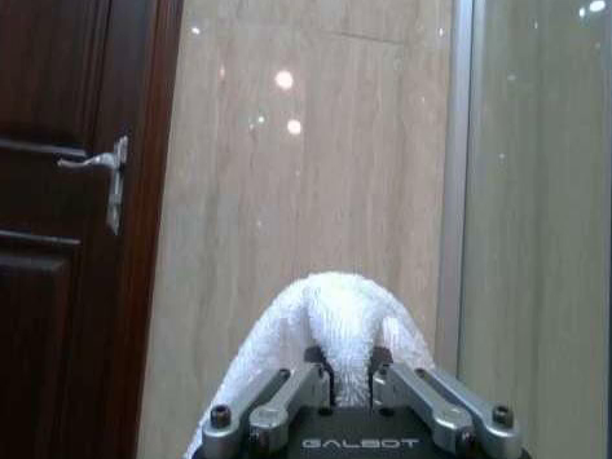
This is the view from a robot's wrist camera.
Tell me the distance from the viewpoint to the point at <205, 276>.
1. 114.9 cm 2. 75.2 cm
2
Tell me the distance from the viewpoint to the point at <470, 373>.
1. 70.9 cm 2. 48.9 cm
1
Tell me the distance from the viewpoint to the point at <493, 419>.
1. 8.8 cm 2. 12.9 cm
2
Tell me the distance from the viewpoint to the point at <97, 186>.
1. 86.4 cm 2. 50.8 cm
1
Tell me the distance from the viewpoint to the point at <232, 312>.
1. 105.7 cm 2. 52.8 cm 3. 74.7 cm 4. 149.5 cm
3
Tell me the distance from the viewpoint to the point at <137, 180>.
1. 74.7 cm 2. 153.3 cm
1
